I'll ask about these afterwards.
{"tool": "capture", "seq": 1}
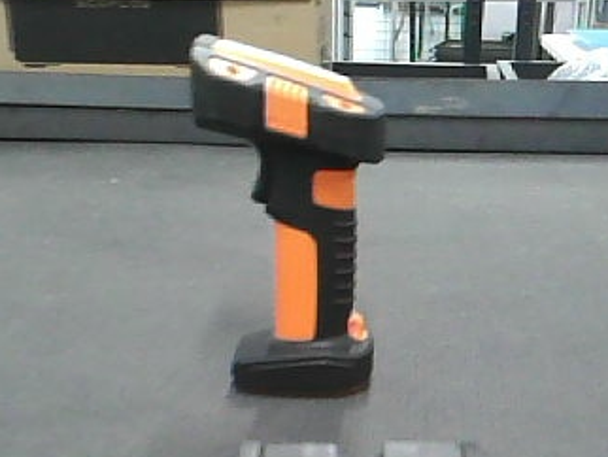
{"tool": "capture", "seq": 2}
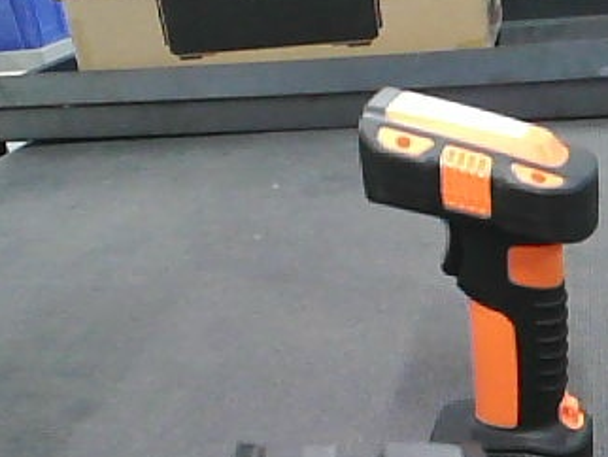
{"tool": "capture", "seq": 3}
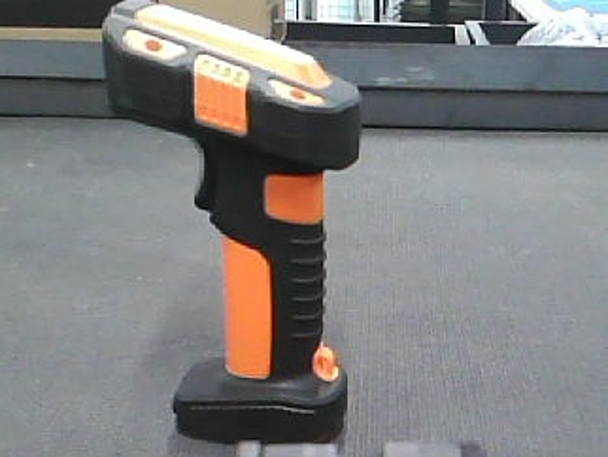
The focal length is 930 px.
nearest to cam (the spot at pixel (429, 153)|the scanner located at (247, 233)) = The scanner located at (247, 233).
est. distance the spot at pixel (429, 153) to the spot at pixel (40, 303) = 42 cm.
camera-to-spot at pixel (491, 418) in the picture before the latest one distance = 44 cm.
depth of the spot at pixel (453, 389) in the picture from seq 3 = 46 cm.
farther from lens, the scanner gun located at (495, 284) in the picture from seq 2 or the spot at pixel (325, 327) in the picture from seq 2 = The spot at pixel (325, 327) in the picture from seq 2.
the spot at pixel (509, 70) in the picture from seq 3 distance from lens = 94 cm.
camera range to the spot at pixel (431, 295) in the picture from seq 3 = 57 cm.
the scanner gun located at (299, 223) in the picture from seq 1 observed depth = 50 cm.
